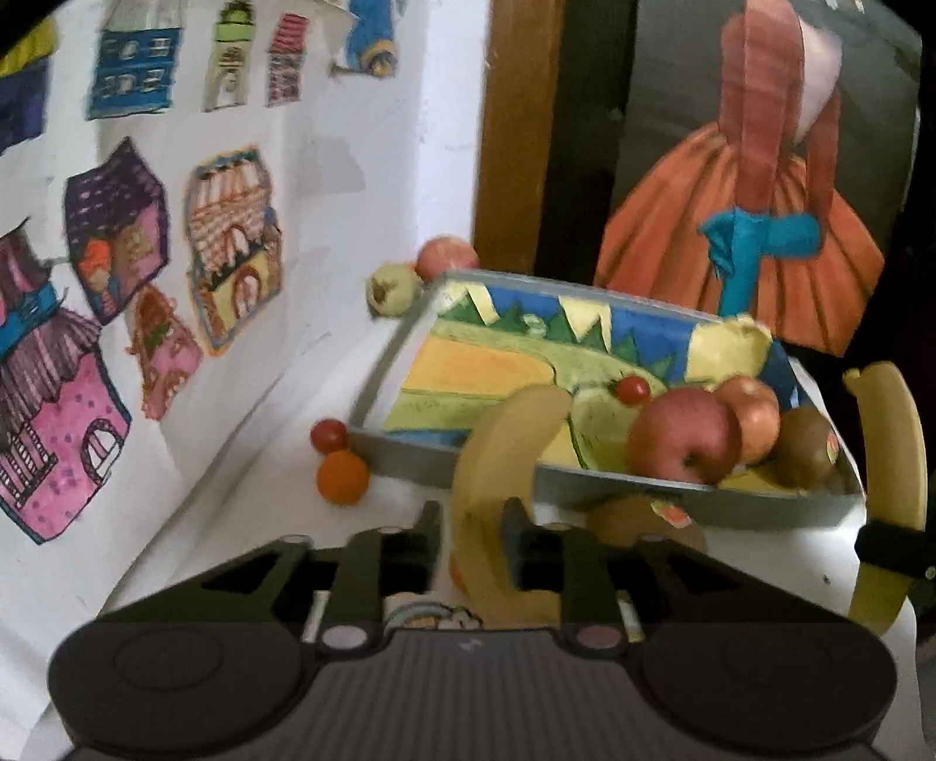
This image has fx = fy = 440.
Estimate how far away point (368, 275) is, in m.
0.40
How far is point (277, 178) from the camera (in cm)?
22.0
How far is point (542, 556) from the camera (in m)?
0.11
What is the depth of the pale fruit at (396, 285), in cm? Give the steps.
True size ≈ 5.4 cm
Edges: (374, 311), (411, 268)
Apparent size = √((411 - 374)² + (311 - 268)²) = 57 px
Depth = focal length × true size / apparent size = 440 × 5.4 / 57 = 41.7 cm
